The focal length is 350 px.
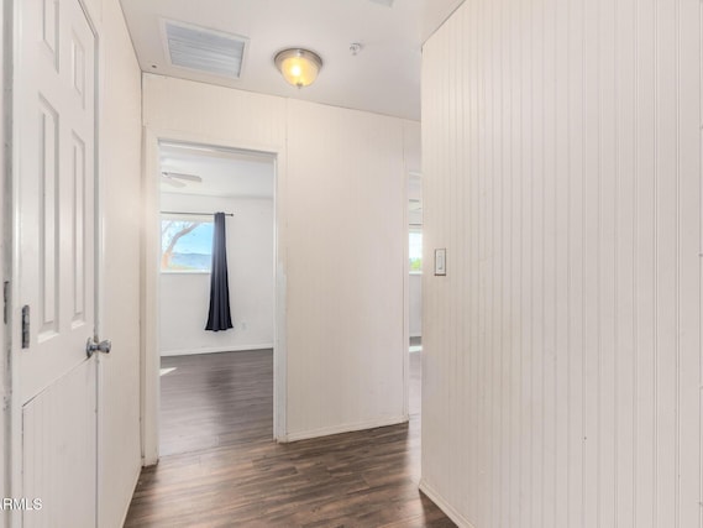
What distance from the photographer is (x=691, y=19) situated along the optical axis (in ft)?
3.02

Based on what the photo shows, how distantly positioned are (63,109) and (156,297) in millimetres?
1553

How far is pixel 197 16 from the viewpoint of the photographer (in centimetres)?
185

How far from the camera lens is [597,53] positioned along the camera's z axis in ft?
3.81

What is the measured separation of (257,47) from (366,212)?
4.54 feet

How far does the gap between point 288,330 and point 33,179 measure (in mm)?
1964

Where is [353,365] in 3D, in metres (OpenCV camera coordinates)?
(0.02, 0.82, 2.88)

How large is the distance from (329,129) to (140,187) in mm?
1436

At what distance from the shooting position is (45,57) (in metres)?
0.94

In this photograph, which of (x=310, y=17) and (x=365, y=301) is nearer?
(x=310, y=17)

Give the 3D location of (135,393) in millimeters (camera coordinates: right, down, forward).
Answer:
(-1312, 788, 2146)

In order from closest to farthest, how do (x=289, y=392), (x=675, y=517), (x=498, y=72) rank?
(x=675, y=517) < (x=498, y=72) < (x=289, y=392)

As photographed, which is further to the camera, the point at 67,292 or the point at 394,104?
the point at 394,104

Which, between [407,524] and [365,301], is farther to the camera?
[365,301]

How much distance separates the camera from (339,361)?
283 cm

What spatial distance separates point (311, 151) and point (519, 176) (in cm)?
174

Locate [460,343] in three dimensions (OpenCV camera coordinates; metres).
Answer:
(0.55, 0.40, 1.80)

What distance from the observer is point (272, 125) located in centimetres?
268

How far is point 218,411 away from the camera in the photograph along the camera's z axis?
3.22 m

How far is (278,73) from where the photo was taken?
2.38 metres

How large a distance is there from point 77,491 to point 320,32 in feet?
7.58

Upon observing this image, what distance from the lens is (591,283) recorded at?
1.17 metres

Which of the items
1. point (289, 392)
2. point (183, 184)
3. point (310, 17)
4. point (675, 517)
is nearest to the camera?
point (675, 517)
